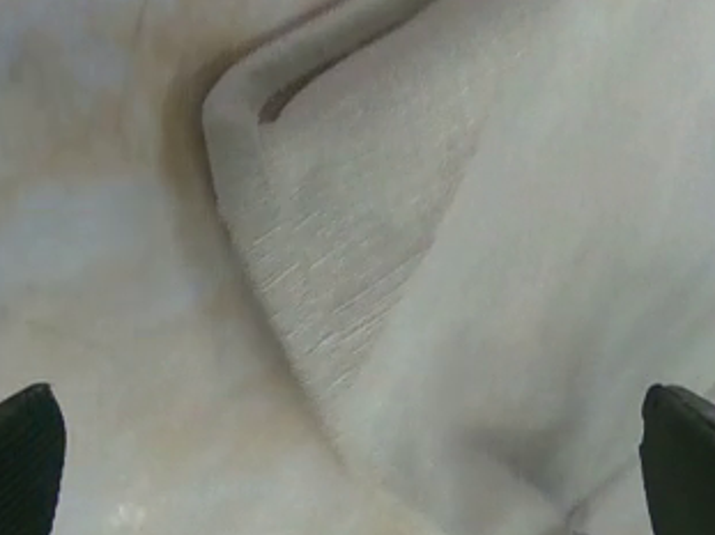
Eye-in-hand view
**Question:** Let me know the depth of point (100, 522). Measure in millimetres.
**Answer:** 198 millimeters.

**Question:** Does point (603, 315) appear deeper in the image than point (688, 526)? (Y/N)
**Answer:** Y.

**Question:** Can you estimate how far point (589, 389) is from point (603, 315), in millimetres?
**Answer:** 30 millimeters.

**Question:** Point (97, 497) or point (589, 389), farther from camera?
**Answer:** Point (589, 389).

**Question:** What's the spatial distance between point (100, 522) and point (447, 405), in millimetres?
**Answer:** 98 millimeters.

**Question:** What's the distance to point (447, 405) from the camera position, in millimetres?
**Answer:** 260 millimeters.

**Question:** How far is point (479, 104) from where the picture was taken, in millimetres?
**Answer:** 210 millimeters.

